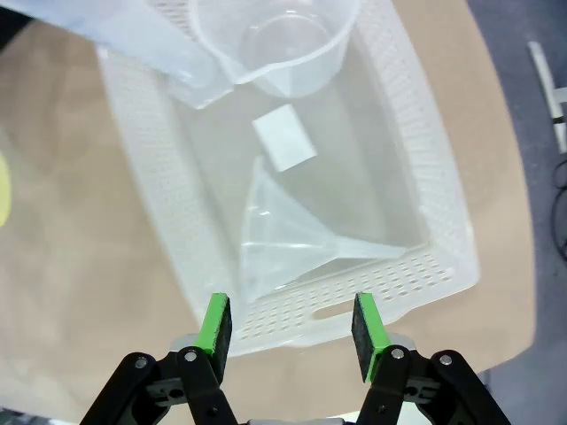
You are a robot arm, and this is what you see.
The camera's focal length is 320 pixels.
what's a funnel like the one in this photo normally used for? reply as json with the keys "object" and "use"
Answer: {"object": "funnel", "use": "pouring liquids or powders into narrow openings"}
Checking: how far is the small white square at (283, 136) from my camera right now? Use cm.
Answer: About 27.3 cm.
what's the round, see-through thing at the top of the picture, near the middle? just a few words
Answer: a clear plastic cup or beaker
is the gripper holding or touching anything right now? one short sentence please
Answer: no, the gripper is open and isn't holding anything.
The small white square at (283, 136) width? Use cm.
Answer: About 3.8 cm.
